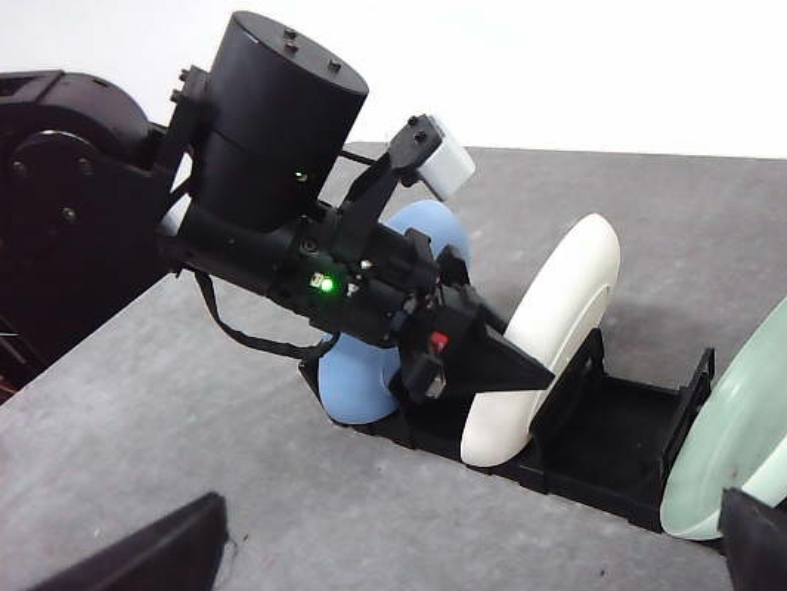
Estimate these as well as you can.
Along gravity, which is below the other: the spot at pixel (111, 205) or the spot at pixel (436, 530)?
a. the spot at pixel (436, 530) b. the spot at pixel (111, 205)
a
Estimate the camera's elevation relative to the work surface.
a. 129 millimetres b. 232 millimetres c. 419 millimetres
c
